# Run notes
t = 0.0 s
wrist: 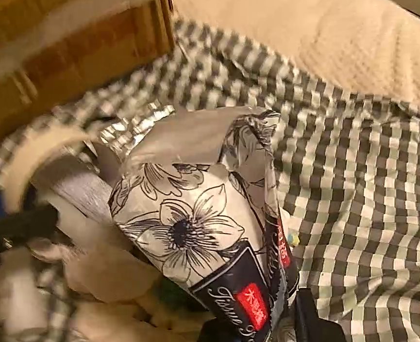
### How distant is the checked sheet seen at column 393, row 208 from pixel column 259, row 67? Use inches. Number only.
7.4

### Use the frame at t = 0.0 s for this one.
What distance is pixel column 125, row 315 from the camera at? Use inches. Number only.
5.8

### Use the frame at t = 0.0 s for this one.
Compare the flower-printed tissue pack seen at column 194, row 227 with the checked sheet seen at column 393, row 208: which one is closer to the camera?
flower-printed tissue pack

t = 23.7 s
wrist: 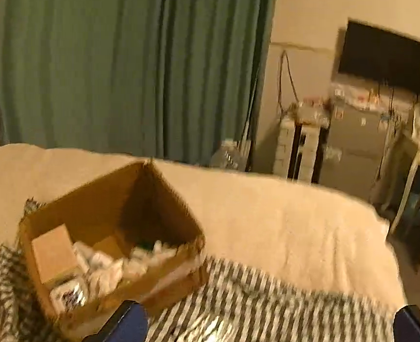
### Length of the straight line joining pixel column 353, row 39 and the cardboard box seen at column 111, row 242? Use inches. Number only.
80.3

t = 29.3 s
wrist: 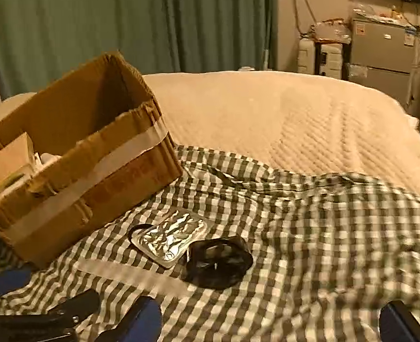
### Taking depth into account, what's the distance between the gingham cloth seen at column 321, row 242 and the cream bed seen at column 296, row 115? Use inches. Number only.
10.0

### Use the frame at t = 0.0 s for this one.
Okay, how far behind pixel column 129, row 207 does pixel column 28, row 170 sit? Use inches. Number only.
2.4

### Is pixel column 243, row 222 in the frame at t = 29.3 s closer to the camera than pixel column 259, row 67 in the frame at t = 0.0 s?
no

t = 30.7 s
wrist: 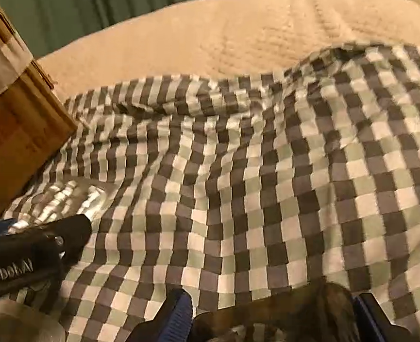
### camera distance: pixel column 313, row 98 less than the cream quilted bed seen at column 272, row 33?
yes

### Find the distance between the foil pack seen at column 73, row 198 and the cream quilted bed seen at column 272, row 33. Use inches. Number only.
8.8

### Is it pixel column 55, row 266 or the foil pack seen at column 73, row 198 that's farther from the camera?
foil pack seen at column 73, row 198

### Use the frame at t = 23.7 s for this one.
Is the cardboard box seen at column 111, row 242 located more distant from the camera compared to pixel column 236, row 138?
no

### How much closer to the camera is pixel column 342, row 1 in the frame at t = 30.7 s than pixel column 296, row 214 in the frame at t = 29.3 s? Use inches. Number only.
4.1

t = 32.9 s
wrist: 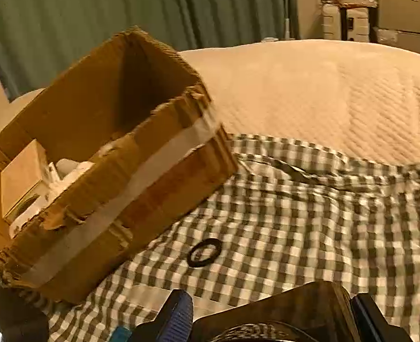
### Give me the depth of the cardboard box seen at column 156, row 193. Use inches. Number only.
11.6

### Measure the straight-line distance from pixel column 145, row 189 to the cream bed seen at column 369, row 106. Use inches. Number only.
12.0

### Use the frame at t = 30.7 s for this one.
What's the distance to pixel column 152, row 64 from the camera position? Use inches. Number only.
11.6

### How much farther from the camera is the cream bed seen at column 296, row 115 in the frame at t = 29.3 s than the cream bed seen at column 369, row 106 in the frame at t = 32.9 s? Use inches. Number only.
5.2

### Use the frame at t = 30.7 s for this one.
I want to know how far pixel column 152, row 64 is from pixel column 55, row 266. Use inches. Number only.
9.0

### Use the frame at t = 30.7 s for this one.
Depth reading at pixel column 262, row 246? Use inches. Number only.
5.3

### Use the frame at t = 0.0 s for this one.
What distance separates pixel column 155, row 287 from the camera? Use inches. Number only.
5.9

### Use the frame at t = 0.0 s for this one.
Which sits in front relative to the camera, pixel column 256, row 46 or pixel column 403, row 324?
pixel column 403, row 324

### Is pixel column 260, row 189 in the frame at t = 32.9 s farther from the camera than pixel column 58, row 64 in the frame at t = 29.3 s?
no

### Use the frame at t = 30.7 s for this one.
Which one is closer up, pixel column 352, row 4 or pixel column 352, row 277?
pixel column 352, row 277

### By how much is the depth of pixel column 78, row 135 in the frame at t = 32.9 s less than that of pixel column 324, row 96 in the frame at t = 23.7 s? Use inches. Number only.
64.7

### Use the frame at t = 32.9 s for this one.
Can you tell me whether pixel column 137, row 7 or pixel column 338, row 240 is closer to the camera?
pixel column 338, row 240

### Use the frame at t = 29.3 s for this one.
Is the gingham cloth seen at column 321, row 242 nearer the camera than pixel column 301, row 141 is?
yes

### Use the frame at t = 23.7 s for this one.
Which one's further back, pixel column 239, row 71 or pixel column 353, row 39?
pixel column 239, row 71

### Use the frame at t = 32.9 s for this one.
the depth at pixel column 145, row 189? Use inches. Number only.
11.0

